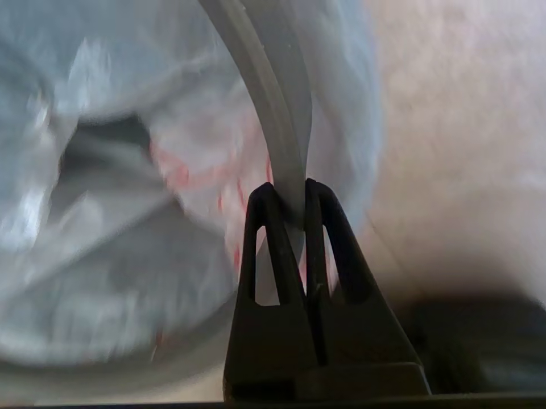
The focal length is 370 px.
[request] Say the depth of the spot at (472, 347). Answer in millimetres.
[reply] It's about 341 mm away.
[request] the depth at the spot at (332, 67) (millimetres)?
[reply] It's 379 mm away.
[request] In this picture, how far from the camera is the spot at (540, 264) (millimetres)?
[reply] About 515 mm.
[request] Guess how far the spot at (352, 79) is from the lens. Answer in millimetres.
[reply] Its depth is about 396 mm.
[request] I'd like the distance from the camera to the spot at (450, 41). Answer in millimetres.
[reply] 391 mm from the camera.
